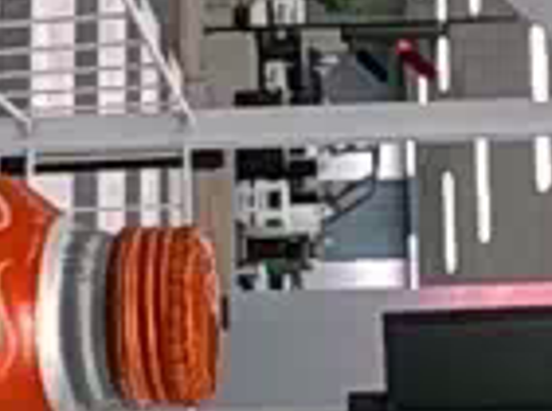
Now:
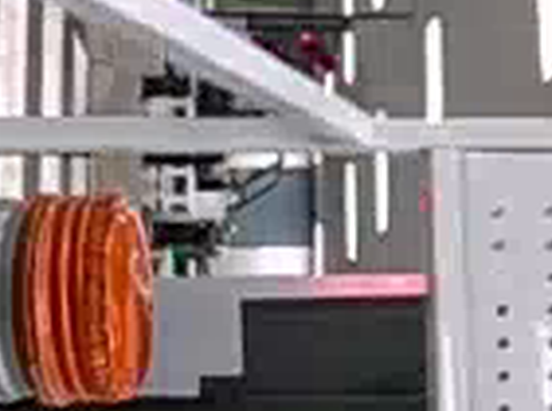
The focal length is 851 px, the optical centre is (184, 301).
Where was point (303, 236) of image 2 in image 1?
[398, 248]
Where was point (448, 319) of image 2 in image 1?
out of view
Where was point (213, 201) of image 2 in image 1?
[307, 215]
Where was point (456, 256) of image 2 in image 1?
out of view
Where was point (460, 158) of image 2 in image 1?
out of view
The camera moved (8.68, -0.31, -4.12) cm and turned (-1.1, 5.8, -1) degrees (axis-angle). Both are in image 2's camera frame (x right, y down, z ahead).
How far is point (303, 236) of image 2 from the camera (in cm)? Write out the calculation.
Match in image 1: (398, 248)
Lens distortion: small
With the camera's turn undone = (398, 248) rotated by (1.1, -5.8, 1) degrees = (310, 236)
Shift in x = 310 - 303 = 7 px, too small to triangulate
Depth ≈ 857.2 cm
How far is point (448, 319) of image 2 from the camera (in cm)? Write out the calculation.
Match in image 1: out of view, so can't triangulate
Depth ≈ 41.2 cm
